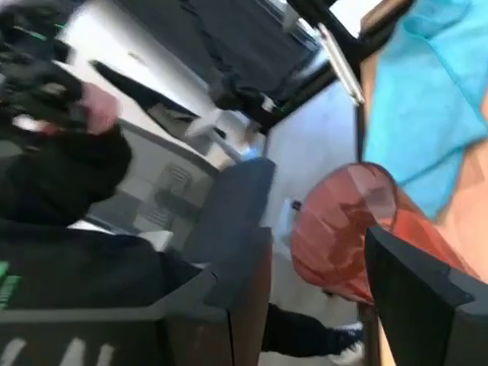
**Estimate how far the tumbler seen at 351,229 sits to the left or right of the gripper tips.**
Right: 0.030 meters

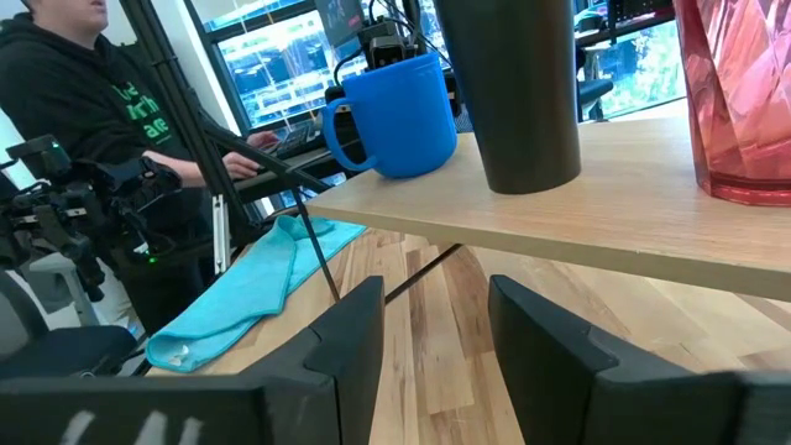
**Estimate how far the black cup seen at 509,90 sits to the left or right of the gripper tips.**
Right: 0.049 meters

